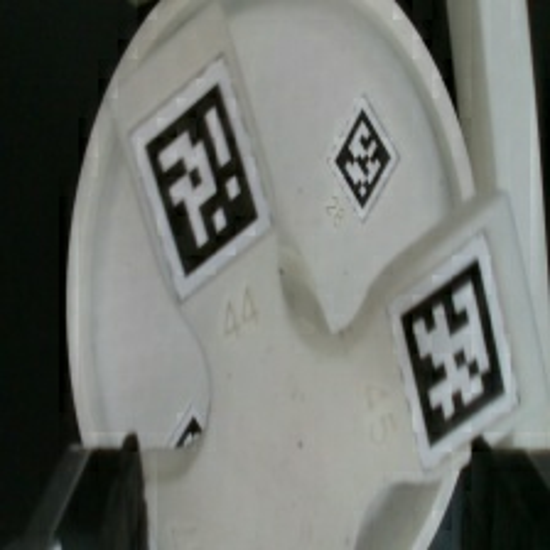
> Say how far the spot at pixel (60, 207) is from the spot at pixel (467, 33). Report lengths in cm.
Roughly 20.4 cm.
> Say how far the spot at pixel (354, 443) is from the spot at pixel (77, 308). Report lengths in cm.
Roughly 15.1 cm.
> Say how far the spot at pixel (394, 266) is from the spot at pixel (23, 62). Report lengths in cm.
Roughly 19.0 cm.
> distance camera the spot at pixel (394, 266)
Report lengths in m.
Roughly 0.095 m.
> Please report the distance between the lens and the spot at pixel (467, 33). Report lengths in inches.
Roughly 7.1 in.
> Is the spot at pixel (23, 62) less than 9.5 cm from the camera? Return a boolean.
False
